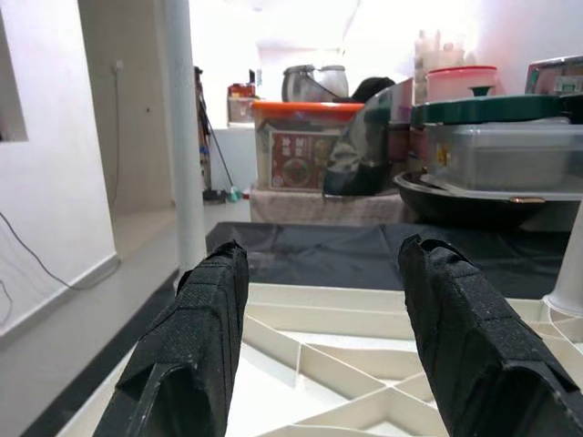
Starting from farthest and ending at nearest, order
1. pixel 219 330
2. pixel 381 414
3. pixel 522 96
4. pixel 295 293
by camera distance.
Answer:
pixel 522 96 > pixel 295 293 > pixel 381 414 > pixel 219 330

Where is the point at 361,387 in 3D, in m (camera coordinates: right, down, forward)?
(0.060, 0.156, 0.336)

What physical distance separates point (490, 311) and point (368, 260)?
2.004 ft

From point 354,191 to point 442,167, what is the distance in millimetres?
310

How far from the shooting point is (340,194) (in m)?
1.151

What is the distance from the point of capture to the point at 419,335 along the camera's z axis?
9.2 centimetres

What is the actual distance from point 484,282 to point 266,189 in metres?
1.140

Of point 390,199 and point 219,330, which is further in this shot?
point 390,199

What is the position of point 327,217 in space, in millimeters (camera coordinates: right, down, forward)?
(104, 7, 1172)

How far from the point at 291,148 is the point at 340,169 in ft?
0.535

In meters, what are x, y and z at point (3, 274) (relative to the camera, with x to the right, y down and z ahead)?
(-1.078, 0.220, 1.367)

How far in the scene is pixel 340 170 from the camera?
3.747 ft

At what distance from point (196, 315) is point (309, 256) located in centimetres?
61.4

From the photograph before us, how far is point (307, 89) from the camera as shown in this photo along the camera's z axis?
158.0cm

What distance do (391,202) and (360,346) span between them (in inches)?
30.74

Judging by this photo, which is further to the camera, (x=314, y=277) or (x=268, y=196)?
(x=268, y=196)

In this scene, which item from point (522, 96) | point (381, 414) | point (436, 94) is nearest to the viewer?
point (381, 414)

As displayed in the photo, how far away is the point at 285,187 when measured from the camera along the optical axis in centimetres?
119.6

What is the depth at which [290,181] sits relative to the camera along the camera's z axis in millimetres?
1189

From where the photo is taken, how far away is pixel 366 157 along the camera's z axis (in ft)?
3.788

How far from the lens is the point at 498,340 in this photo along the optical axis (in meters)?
0.063

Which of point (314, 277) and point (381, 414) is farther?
point (314, 277)

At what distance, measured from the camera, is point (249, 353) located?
1.333 ft
